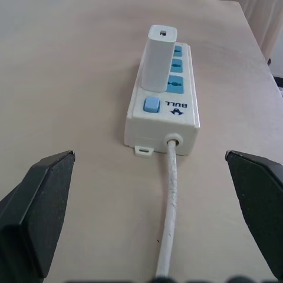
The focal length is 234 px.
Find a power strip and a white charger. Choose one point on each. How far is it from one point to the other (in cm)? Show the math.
Power strip: pixel (165, 115), depth ≈ 17.8 cm
White charger: pixel (158, 57), depth ≈ 17.5 cm
Gap across the image ≈ 4.4 cm
Depth gap = 17.8 - 17.5 = 0.3 cm
Distance = √(gap across the image² + depth gap²) = √(4.4² + 0.3²) = 4.4 cm
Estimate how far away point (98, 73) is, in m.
0.283
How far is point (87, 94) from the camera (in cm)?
25.0
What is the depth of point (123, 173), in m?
0.181
